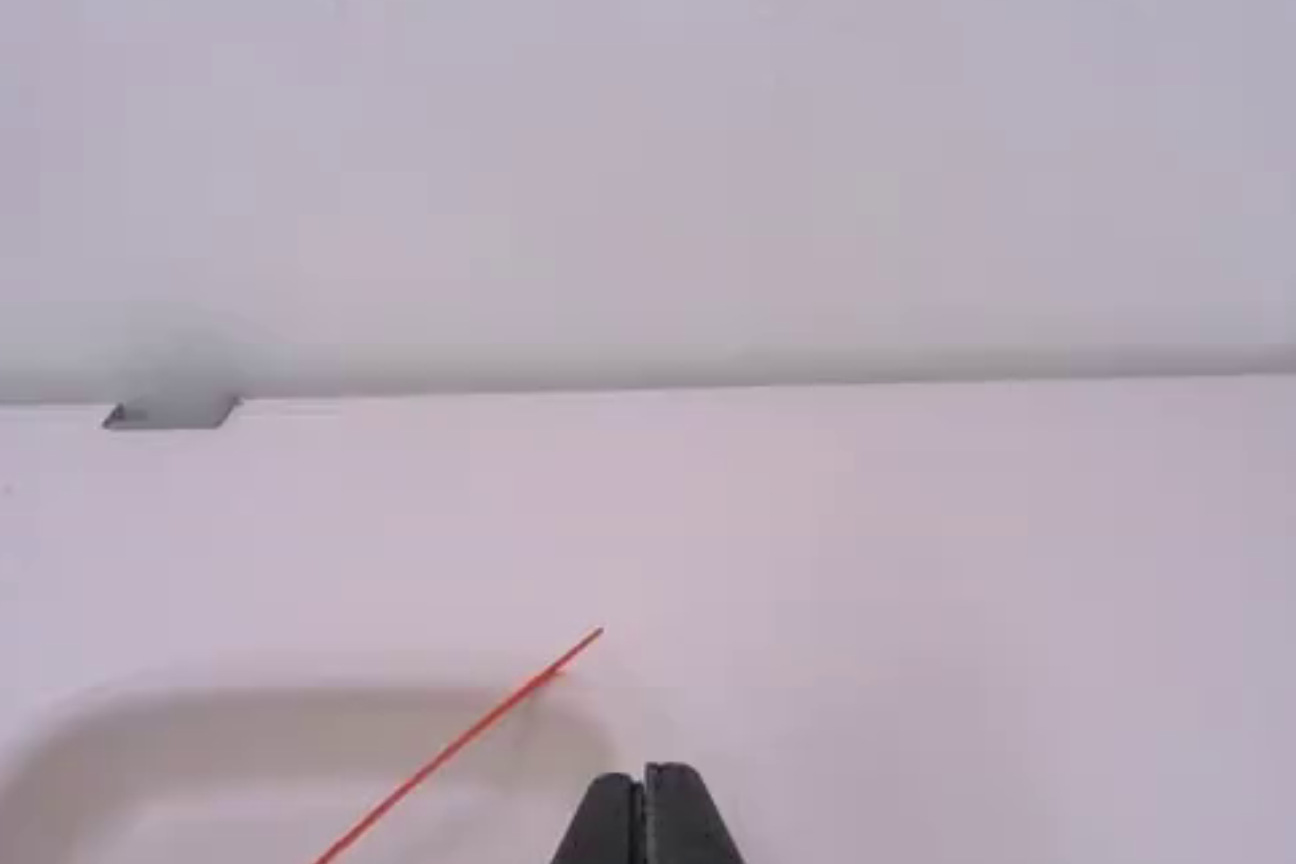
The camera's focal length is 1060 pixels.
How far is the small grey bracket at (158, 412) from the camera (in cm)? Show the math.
Physical size: about 6.6 cm
Endpoints: (108, 415), (231, 410)
Size in the image = sqrt((231 - 108)^2 + (415 - 410)^2) = 123 px
Distance = focal length * physical size / size in the image = 1060 * 6.6 / 123 = 56.9 cm
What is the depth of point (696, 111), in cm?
53.1
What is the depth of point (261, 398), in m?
0.58
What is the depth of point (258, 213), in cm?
55.0
